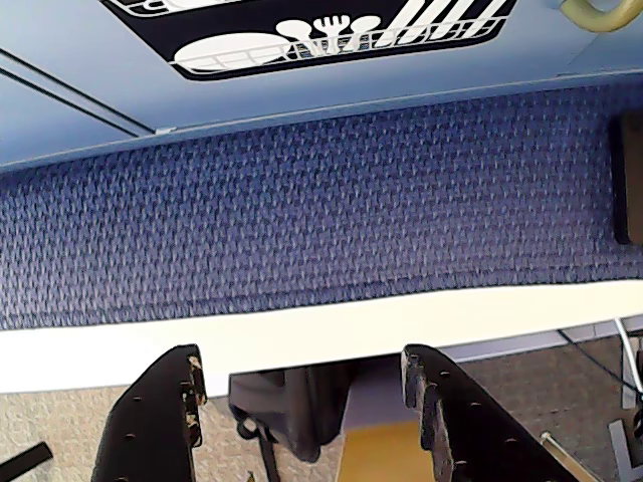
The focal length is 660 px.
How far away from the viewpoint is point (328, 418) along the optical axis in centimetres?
58.3

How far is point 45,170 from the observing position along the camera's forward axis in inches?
14.92

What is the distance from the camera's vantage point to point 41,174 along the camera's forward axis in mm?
379

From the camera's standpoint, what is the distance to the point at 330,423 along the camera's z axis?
1.919 feet

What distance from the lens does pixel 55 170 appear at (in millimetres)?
379

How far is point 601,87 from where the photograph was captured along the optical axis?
366mm
